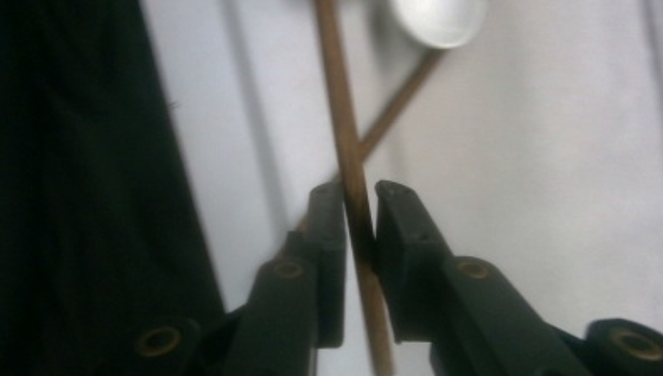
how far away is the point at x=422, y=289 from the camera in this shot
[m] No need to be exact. Relative to the camera, the point at x=422, y=289 sits at a depth of 0.07 m.
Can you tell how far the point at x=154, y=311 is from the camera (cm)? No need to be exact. The point at x=154, y=311 lies at roughly 18 cm from the camera.
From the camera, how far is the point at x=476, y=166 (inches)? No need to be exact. From where the picture was taken, the point at x=476, y=166 is about 7 in away.
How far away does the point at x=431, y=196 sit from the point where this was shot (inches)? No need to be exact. The distance between the lens and the point at x=431, y=196 is 7 in.
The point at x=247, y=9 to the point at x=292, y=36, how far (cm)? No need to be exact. A straight line from the point at x=247, y=9 to the point at x=292, y=36 would be 2 cm long.
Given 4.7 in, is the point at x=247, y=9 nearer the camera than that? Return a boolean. False
